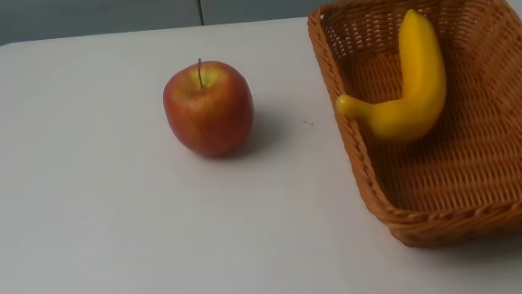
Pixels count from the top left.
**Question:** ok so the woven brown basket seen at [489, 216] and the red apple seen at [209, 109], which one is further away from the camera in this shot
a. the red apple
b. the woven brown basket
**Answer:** a

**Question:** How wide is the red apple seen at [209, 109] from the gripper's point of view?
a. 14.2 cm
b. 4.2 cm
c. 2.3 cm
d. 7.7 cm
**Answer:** d

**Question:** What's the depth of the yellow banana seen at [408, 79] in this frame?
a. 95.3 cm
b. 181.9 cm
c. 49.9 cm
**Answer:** c

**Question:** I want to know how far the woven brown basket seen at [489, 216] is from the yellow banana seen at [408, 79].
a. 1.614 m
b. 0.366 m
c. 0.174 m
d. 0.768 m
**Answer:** c

